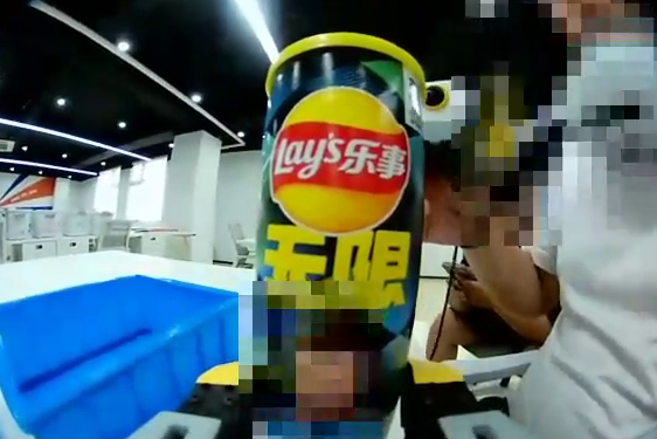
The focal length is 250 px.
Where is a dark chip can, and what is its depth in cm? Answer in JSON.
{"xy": [341, 203], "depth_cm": 6.5}
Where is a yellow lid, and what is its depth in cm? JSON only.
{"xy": [334, 39], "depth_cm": 6.0}
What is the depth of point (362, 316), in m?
0.07
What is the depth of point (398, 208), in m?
0.07
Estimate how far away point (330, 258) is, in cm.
6.6
